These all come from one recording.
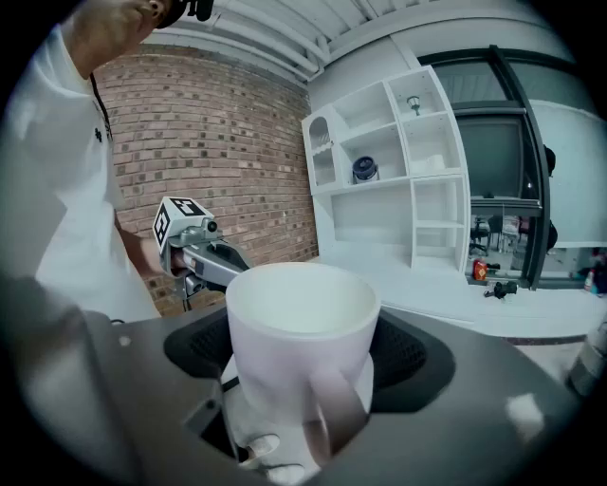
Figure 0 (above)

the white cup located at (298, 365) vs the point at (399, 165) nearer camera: The white cup located at (298, 365)
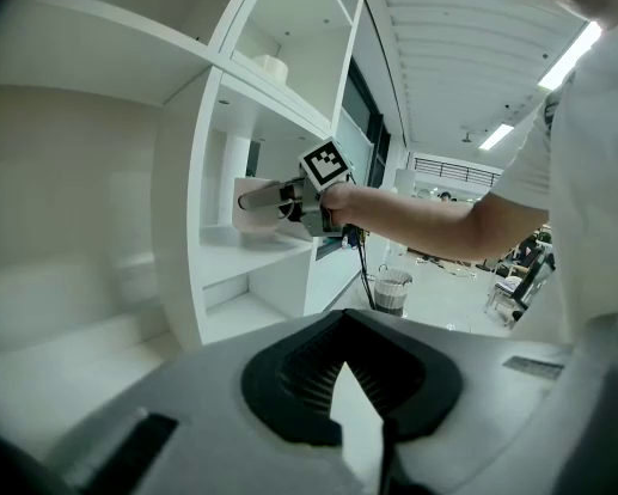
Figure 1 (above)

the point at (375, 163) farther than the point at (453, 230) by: 259 centimeters
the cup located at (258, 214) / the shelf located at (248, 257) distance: 7 centimeters
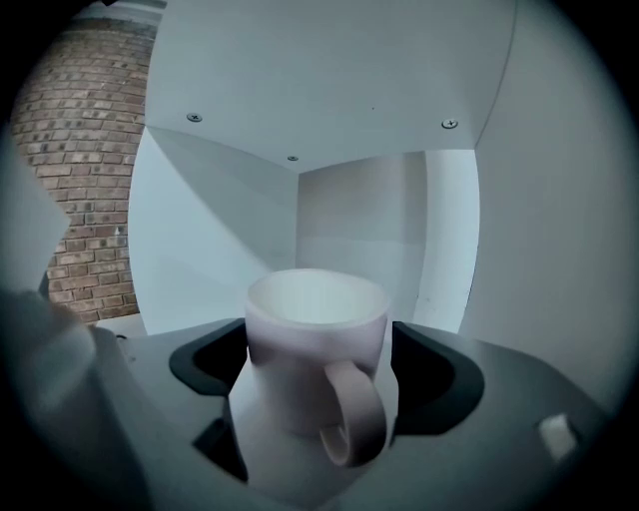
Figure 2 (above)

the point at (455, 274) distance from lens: 18 centimeters
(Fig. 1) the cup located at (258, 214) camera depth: 30 centimeters
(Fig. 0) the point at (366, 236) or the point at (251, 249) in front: The point at (251, 249)
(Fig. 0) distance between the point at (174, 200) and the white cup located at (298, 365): 28 centimeters
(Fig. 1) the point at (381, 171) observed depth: 327 centimeters
